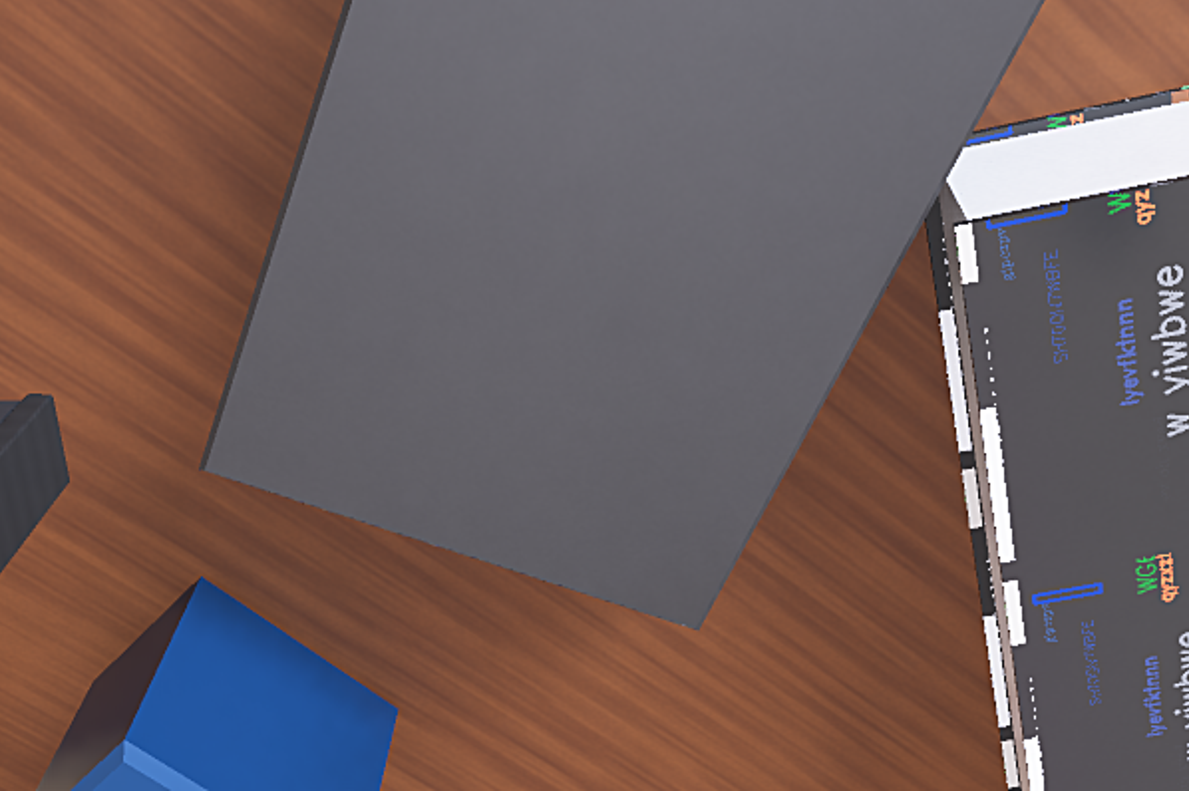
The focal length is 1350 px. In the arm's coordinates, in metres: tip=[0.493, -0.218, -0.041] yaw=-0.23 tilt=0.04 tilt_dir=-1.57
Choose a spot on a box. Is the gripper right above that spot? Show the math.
Box: at (623, 181)
Where the gripper would land: (655, 304)
Offset right in the picture ≈ -0.003 m
Offset up in the picture ≈ 0.015 m
Picture right, in the arm's axes = (cos(yaw), sin(yaw)) = (cos(-0.23), sin(-0.23)) = (0.974, -0.228)
Picture up, in the arm's axes = (-sin(yaw), cos(yaw)) = (0.228, 0.974)
Move = offset right × picture right + offset up × picture up = -0.003 × (0.974, -0.228) + 0.015 × (0.228, 0.974) = (0.000, 0.015) m
Goal = tip + move = (0.493, -0.218) + (0.000, 0.015) = (0.493, -0.203) m
Length of the move = √(0.000² + 0.015²) = 0.015 m
Lined up (within 0.02 m)? 0.015 < 0.02, so yes
